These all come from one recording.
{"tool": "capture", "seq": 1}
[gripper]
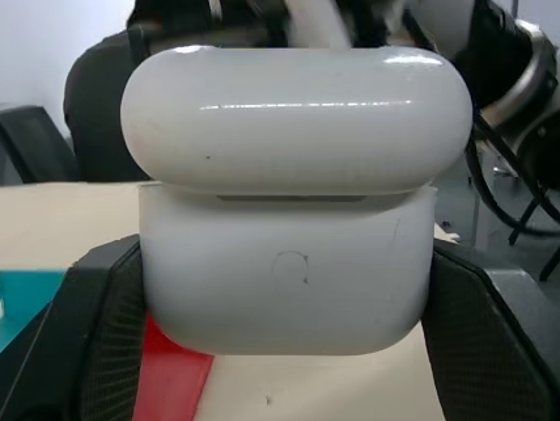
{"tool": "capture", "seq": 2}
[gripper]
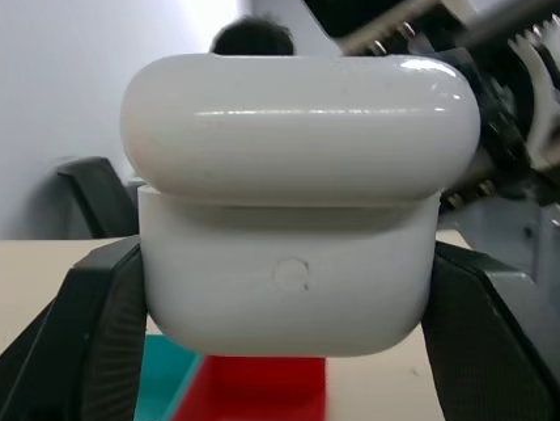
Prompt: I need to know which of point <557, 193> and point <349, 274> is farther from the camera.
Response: Of the pair point <557, 193> and point <349, 274>, the one farther out is point <557, 193>.

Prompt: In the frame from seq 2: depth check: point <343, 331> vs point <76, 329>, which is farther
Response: Of point <343, 331> and point <76, 329>, the one farther from the camera is point <343, 331>.

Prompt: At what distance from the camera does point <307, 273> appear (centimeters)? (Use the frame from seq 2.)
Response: Point <307, 273> sits 9 cm from the camera.

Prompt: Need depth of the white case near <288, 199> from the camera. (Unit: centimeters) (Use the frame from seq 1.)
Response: The distance from the camera to the white case near <288, 199> is 8 cm.

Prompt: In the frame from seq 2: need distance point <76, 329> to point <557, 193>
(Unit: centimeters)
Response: From point <76, 329> to point <557, 193> it is 25 cm.

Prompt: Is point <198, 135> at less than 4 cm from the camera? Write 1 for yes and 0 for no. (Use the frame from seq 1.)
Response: 0

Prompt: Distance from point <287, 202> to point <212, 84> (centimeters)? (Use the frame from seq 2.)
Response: The direct distance between point <212, 84> and point <287, 202> works out to 2 cm.

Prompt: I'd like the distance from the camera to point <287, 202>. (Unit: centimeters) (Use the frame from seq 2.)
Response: The distance between the lens and point <287, 202> is 8 cm.

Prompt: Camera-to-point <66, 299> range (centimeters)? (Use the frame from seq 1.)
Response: The distance from the camera to point <66, 299> is 7 cm.

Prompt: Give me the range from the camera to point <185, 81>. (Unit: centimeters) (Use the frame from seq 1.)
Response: In camera coordinates, point <185, 81> has a depth of 8 cm.

